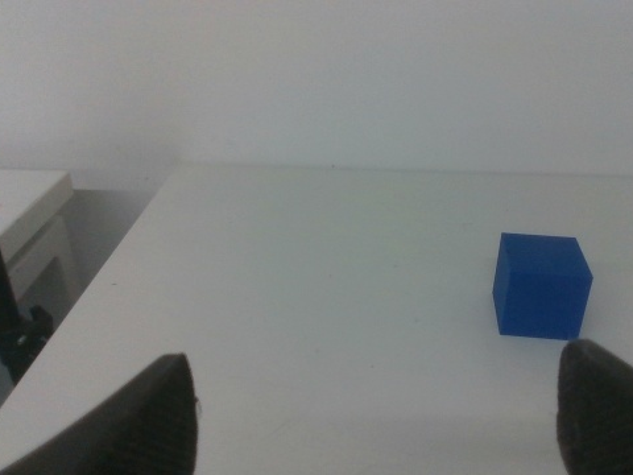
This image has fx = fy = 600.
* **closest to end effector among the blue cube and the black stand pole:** The blue cube.
